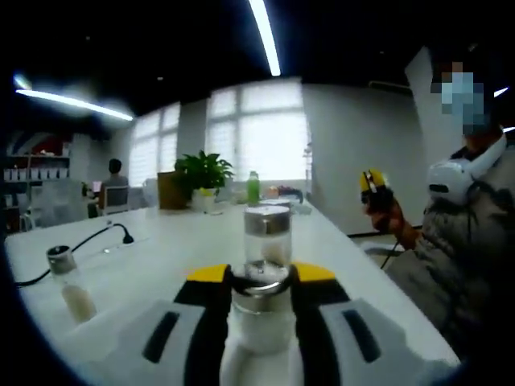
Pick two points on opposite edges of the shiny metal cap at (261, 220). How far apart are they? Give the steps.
Real size ≈ 5.1 cm
Endpoints: (245, 220), (290, 220)
Apparent size = 290 − 245 = 45 px
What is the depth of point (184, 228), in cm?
53.9
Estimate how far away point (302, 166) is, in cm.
246.9
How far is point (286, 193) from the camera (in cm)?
101.4
